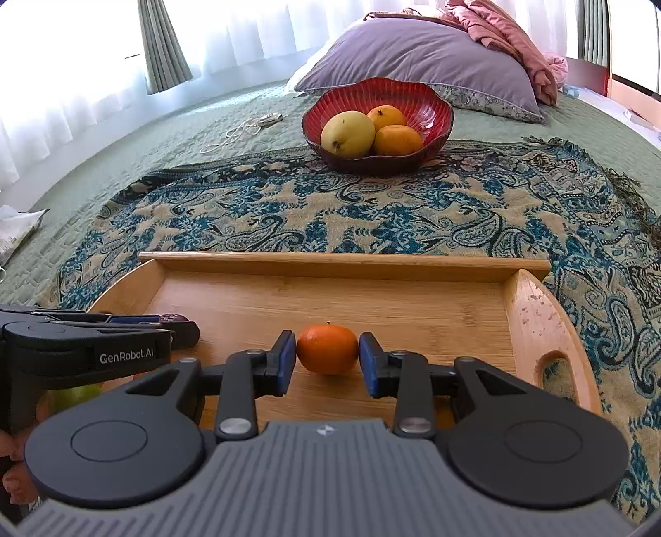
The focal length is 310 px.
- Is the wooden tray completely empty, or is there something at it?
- It isn't clear of things, as a round orange fruit is at the tray between the gripper's jaws.
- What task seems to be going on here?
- Moving fruit between the tray and the bowl
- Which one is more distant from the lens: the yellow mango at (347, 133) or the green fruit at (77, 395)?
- the yellow mango
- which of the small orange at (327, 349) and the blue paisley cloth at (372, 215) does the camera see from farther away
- the blue paisley cloth
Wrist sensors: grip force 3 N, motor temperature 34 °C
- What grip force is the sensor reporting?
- 3 N
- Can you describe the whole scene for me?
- A gripper holds a small orange fruit over a wooden tray on a bed, with a second gripper and part of a hand at the left. Behind the tray, a red bowl of fruit sits on a blue and beige paisley cloth. Farther back are a purple pillow, a pink cloth and bright windows with sheer curtains.
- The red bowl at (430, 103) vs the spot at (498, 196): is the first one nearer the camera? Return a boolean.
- false
